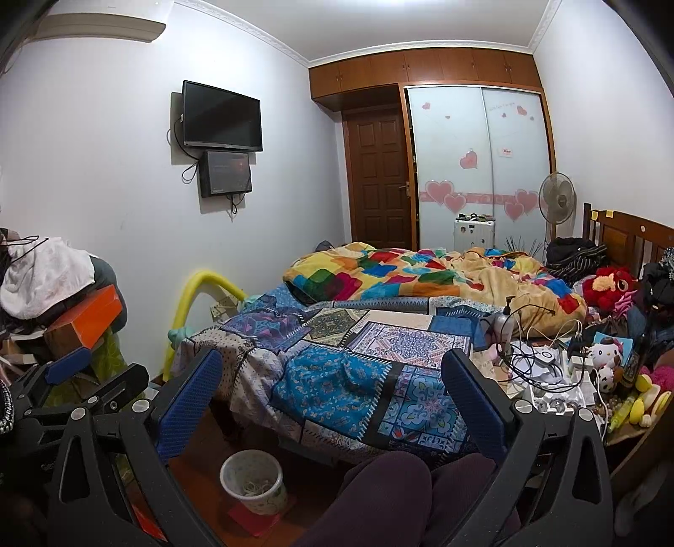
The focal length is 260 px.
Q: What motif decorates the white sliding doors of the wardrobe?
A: Pink hearts
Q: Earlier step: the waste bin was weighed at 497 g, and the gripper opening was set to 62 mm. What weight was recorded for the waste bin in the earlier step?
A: 497 g
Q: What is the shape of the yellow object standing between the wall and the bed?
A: It is a thick tube bent into a curved arch.
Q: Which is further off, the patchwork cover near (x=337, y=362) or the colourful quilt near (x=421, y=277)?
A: colourful quilt
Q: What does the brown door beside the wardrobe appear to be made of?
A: The door appears to be made of wood.
